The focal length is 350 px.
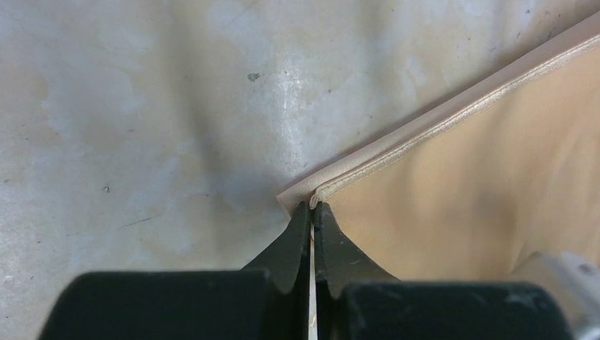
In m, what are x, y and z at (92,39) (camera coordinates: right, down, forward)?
(-0.063, -0.040, 0.108)

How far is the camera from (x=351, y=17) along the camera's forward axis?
13.8cm

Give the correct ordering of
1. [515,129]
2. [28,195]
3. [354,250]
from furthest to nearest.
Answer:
[515,129] > [28,195] > [354,250]

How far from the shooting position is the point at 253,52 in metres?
0.127

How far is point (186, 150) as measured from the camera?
12.8cm

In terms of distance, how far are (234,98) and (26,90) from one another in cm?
6.2

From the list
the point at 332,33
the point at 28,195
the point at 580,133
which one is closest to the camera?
the point at 28,195

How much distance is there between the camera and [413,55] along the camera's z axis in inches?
6.10

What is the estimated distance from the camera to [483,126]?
18.0 centimetres

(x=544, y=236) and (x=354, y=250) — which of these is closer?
(x=354, y=250)

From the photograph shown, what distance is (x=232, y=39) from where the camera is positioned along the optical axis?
0.405ft

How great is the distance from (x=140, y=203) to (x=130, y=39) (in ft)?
0.182

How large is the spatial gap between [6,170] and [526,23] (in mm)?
234

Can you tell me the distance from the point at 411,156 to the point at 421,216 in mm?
37

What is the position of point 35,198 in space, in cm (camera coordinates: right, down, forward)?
(-8.4, 0.9, 11.4)

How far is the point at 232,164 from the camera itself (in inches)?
5.37

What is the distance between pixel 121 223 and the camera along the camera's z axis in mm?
126

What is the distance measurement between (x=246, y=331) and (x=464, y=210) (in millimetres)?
193

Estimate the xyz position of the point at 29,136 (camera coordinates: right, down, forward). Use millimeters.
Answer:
(-82, -10, 109)

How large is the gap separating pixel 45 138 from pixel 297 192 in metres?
0.089

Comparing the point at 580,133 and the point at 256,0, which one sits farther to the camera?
the point at 580,133

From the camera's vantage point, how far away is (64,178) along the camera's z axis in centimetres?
11.5

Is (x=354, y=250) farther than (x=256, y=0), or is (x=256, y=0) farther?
(x=256, y=0)
